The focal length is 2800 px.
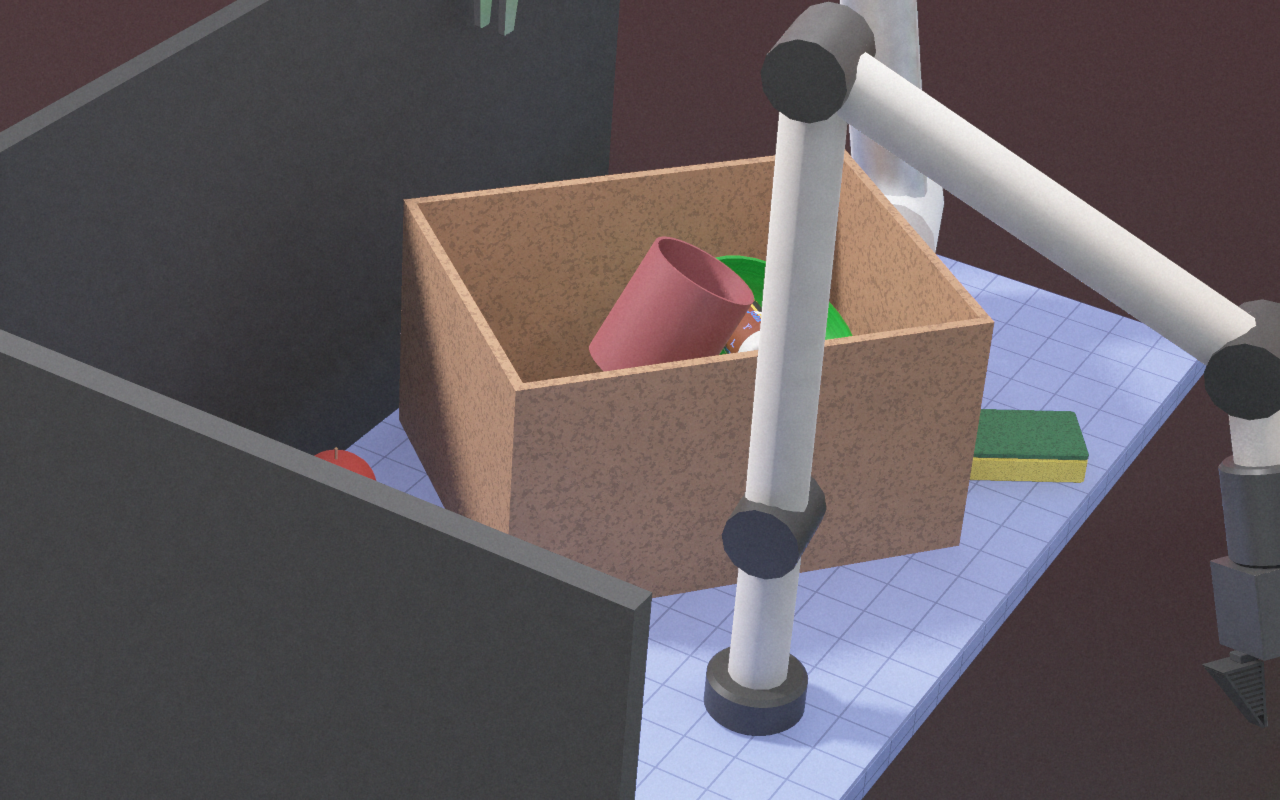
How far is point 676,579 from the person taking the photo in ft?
7.38

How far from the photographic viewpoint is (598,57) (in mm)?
2819

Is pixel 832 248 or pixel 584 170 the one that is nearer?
pixel 832 248

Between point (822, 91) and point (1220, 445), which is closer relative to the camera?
point (822, 91)

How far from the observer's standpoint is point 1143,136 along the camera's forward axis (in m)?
4.43

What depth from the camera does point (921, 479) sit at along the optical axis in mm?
2284

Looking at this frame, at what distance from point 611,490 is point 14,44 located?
254.6cm

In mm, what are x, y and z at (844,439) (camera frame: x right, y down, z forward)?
(163, 32, 2231)

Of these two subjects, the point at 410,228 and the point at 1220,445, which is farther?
the point at 1220,445

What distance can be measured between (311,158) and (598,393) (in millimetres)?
428

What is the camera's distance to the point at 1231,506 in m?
1.92

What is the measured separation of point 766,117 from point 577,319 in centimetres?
201.0

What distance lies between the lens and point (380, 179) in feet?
8.26

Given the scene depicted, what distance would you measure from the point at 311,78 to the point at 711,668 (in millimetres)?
625

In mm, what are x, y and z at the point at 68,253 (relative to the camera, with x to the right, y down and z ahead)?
(-437, -112, 2138)

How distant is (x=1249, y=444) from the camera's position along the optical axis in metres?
1.91

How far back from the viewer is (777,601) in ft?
6.77

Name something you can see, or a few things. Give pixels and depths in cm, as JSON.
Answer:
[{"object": "mug", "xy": [672, 309], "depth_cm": 216.5}]
